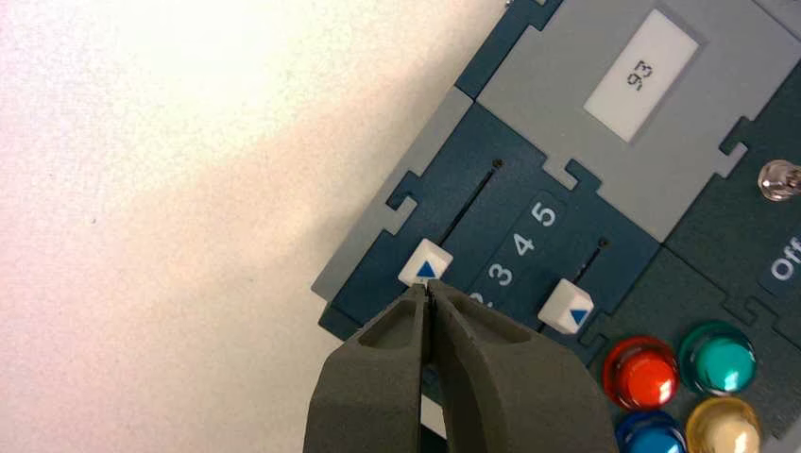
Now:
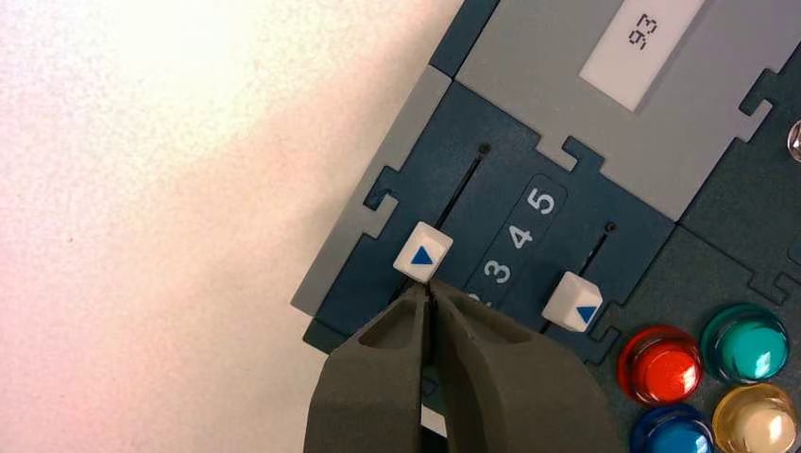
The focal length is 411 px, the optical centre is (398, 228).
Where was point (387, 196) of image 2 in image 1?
[408, 198]
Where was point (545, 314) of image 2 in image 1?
[541, 316]
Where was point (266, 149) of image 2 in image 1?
[290, 152]
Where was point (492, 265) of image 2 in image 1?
[496, 268]
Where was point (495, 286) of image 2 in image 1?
[498, 287]
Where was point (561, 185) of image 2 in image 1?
[562, 201]
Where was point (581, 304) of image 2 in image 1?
[574, 308]
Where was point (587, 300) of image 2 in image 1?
[580, 304]
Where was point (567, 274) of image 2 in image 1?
[562, 280]
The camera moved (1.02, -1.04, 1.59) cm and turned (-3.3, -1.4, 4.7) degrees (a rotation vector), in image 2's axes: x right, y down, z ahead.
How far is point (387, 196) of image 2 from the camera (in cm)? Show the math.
Same point in image 1: (408, 198)
Lens distortion: small
With the camera's turn undone = (408, 198) rotated by (3.3, 1.4, -4.7) degrees = (415, 173)
Parallax in x = 415 - 387 = 28 px
Pixels from centre = 415 - 398 = 17 px
Depth = (focal length × move right - pixels from centre × move ahead) / parallax = (411 × 1.02 - 17 × 1.59) / 28 = (419.22 - 27.03) / 28 = 392.19 / 28 = 14.0 cm
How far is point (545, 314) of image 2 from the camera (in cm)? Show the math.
Same point in image 1: (541, 316)
Lens distortion: small
With the camera's turn undone = (541, 316) rotated by (3.3, 1.4, -4.7) degrees = (557, 280)
Parallax in y = 280 - 314 = -34 px
Pixels from centre = 280 - 228 = 52 px
Depth = (focal length × move down - pixels from centre × move ahead) / parallax = (411 × (-1.04) - 52 × 1.59) / (-34) = (-427.44 - 82.68) / (-34) = -510.12 / (-34) = 15.0 cm
